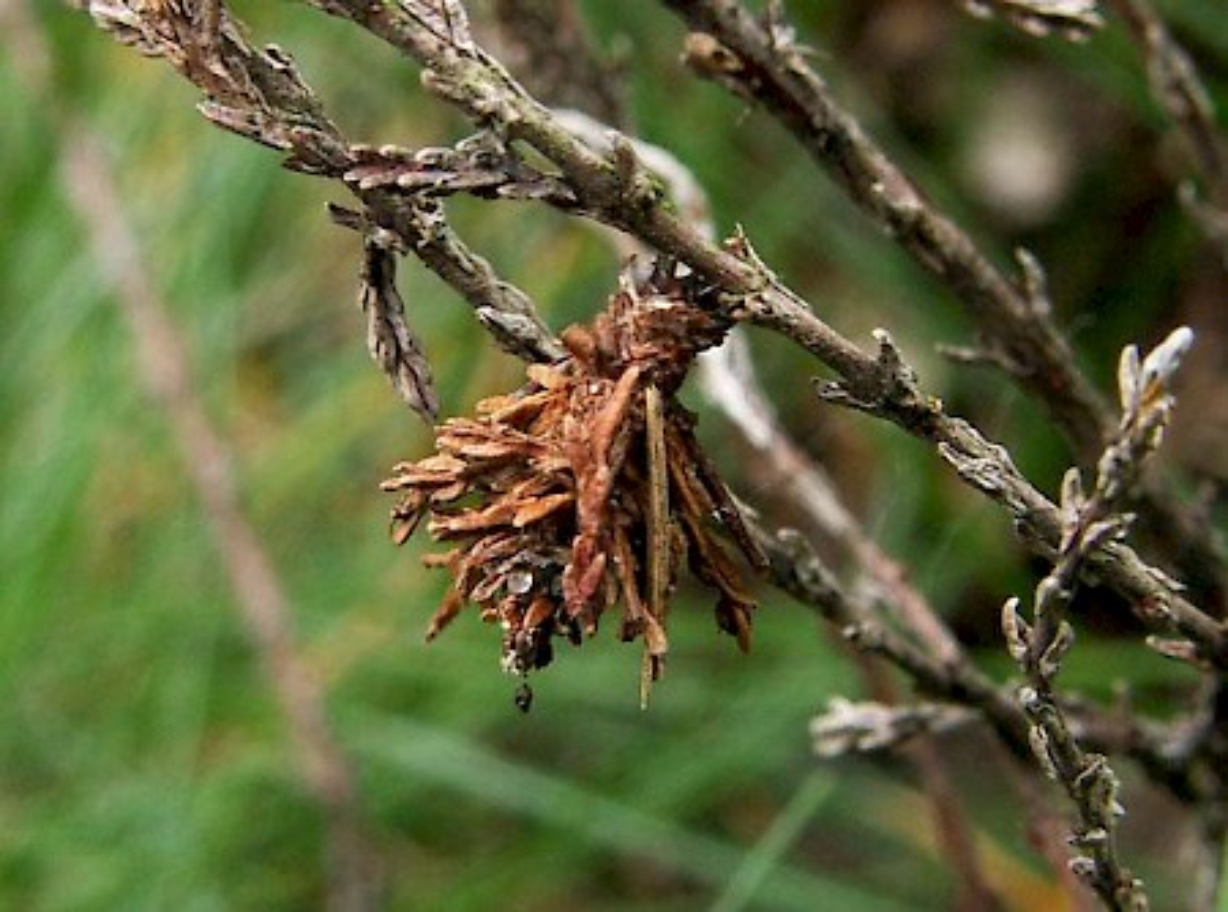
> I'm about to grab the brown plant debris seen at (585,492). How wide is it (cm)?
1.5
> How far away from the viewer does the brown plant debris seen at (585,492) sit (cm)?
12.1
